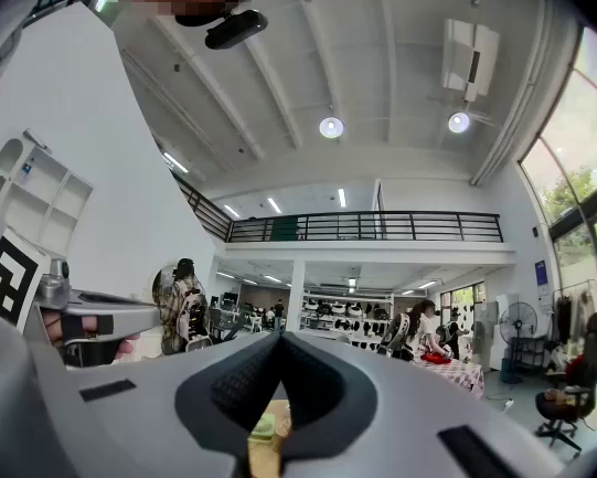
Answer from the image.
more distant of the spot at (x=329, y=245) / the spot at (x=377, y=192): The spot at (x=377, y=192)
d(the spot at (x=377, y=192), the spot at (x=322, y=250)): 3.0 meters
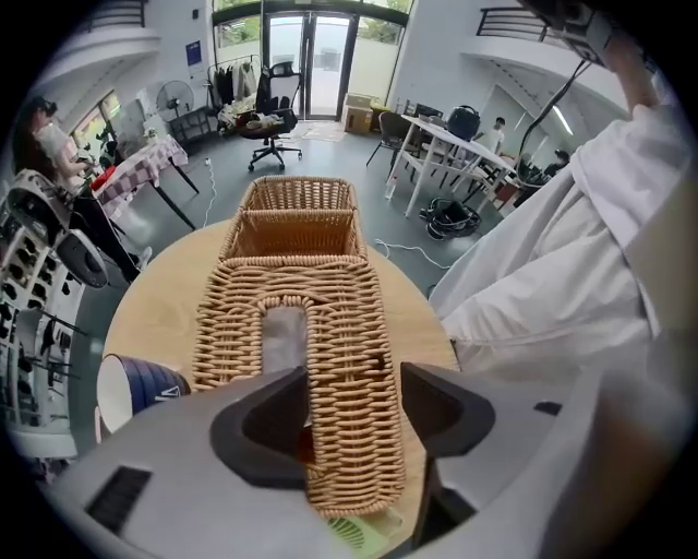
more distant of the spot at (x=249, y=365) / the spot at (x=459, y=171): The spot at (x=459, y=171)
d(the spot at (x=304, y=173), the spot at (x=369, y=322)): 1.9 meters
